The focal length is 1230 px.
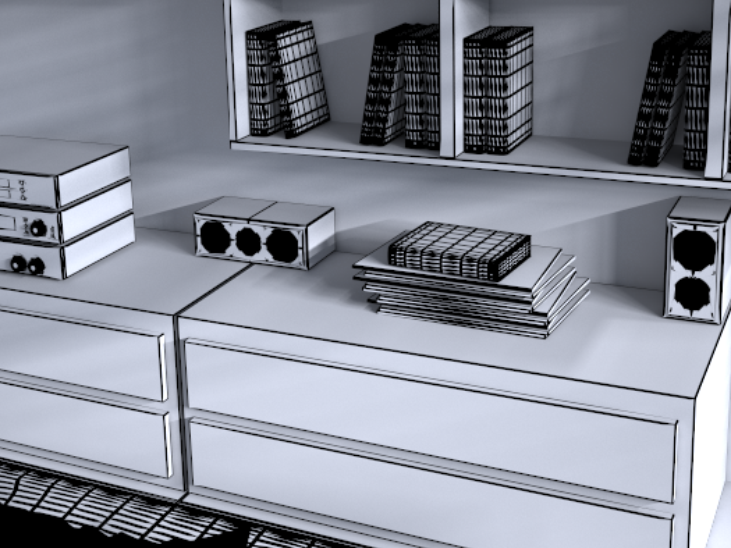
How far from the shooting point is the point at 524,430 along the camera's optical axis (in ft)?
8.29

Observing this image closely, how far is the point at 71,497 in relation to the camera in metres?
1.85

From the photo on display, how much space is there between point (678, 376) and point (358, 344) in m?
0.64

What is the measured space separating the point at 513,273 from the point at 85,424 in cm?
110

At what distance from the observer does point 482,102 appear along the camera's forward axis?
8.88 ft

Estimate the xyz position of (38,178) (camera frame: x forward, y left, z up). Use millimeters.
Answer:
(2950, 803, 231)

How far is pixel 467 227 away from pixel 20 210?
3.62 feet

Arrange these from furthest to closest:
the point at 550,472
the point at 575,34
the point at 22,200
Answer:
the point at 22,200 > the point at 575,34 > the point at 550,472

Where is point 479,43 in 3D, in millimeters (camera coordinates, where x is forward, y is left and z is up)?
(2663, -248, 500)

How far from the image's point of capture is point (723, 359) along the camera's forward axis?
276 cm

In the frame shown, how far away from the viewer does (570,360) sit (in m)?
2.56

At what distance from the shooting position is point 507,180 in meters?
2.98

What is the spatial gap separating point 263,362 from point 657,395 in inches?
32.7

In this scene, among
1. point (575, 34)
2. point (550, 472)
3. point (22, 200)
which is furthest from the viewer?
point (22, 200)

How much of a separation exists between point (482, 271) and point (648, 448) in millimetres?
496

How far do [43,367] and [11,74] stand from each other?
970mm

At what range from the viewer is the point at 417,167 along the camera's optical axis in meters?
3.06

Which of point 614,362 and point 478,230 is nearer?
point 614,362

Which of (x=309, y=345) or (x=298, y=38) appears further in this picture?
(x=298, y=38)

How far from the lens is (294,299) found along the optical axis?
2.90 meters

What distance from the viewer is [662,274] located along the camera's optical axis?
291 cm

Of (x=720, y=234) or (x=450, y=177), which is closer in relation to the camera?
(x=720, y=234)

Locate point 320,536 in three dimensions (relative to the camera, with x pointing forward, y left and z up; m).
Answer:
(2.79, 0.10, -0.58)
